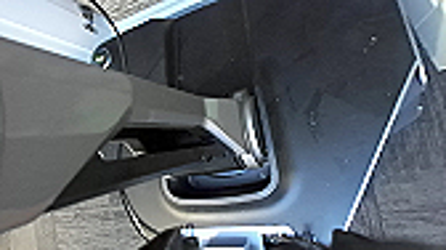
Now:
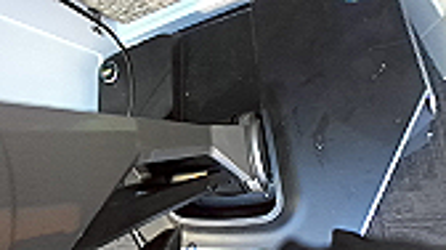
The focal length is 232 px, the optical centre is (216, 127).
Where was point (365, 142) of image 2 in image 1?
[357, 115]
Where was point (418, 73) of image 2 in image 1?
[407, 45]
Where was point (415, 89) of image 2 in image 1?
[405, 61]
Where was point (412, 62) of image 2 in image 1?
[402, 34]
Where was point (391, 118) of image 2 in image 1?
[382, 91]
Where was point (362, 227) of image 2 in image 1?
[355, 197]
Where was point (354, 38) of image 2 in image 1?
[345, 13]
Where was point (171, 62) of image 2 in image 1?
[164, 46]
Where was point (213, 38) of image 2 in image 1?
[206, 21]
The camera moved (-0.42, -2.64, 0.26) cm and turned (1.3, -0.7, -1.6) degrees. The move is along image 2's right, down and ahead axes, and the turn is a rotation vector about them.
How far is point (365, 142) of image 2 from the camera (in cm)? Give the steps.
Same point in image 1: (357, 115)
Lens distortion: small
Without the rotation = (357, 115) rotated by (-1.3, 0.7, 1.6) degrees = (361, 124)
Parallax in y = 124 - 142 = -18 px
Pixels from centre = 124 - 127 = -3 px
Depth = (focal length × move down - pixels from centre × move ahead) / parallax = (232 × (-2.64) - (-3) × 0.26) / (-18) = (-612.48 - (-0.78)) / (-18) = -611.7 / (-18) = 34.0 cm
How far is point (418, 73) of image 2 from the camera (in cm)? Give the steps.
Same point in image 1: (407, 45)
Lens distortion: small
Without the rotation = (407, 45) rotated by (-1.3, 0.7, 1.6) degrees = (413, 55)
Parallax in y = 55 - 73 = -18 px
Pixels from centre = 55 - 127 = -72 px
Depth = (focal length × move down - pixels from centre × move ahead) / parallax = (232 × (-2.64) - (-72) × 0.26) / (-18) = (-612.48 - (-18.72)) / (-18) = -593.76 / (-18) = 33.0 cm
